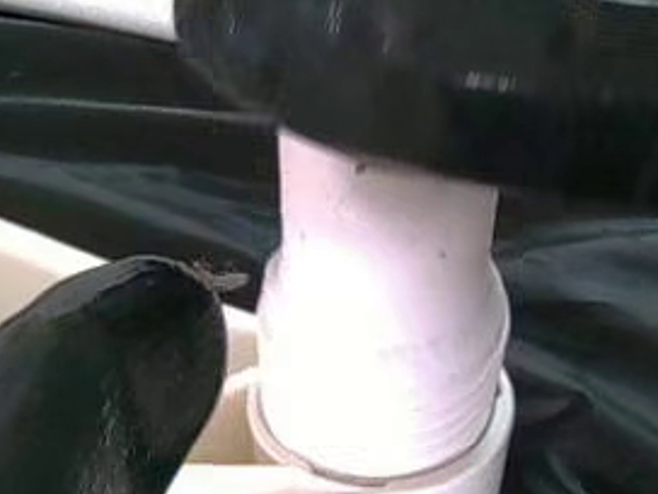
Between the spot at pixel [535, 102] and the spot at pixel [88, 209], the object deeper in the scene is the spot at pixel [88, 209].
Along the camera's viewing axis, the spot at pixel [112, 417] is 75mm out.
The distance between the lens and the spot at pixel [627, 296] is 268mm.
The z-distance from the camera to the spot at pixel [199, 313] is 96mm.
The spot at pixel [591, 432] is at a depth of 230mm.
From the lens, the spot at pixel [603, 69] is about 102mm away.
